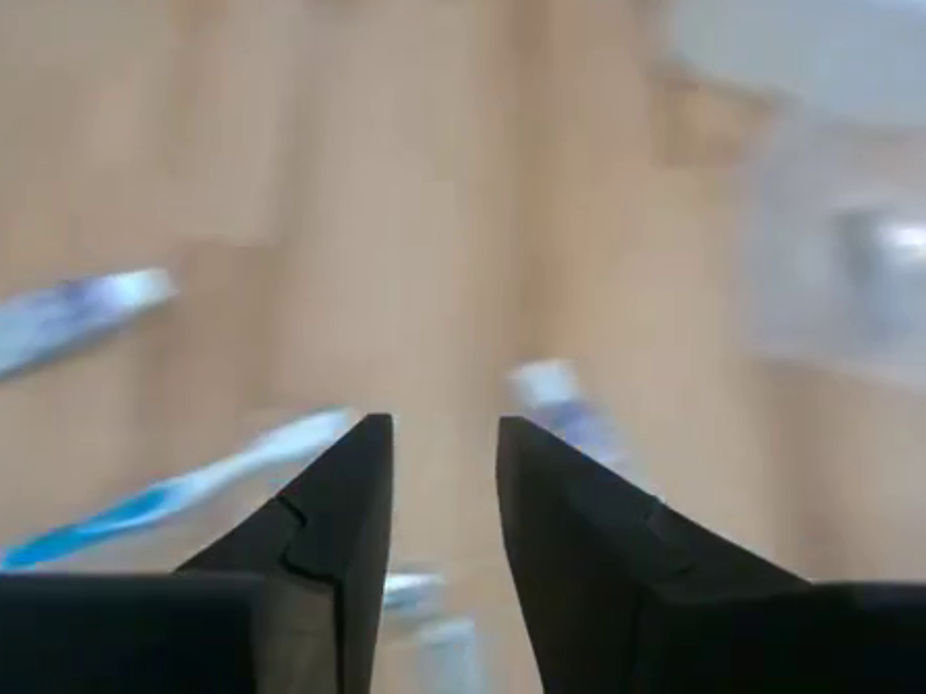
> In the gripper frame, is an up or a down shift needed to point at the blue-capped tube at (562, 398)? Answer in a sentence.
For pointing at the blue-capped tube at (562, 398), the required vertical shift in the end effector's frame is down.
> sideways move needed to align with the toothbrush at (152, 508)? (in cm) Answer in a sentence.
The off-center distance of the toothbrush at (152, 508) from the gripper centerline is 10.7 centimeters to the left.
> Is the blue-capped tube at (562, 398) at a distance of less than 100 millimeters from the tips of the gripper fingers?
No.
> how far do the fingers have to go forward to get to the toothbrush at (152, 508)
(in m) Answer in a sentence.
The approach-axis offset between the TCP and the toothbrush at (152, 508) is 0.129 meters.
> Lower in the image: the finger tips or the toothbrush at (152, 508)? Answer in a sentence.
The toothbrush at (152, 508) is lower in the image.
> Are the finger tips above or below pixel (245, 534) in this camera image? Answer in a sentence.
In the camera image, the finger tips are above pixel (245, 534).
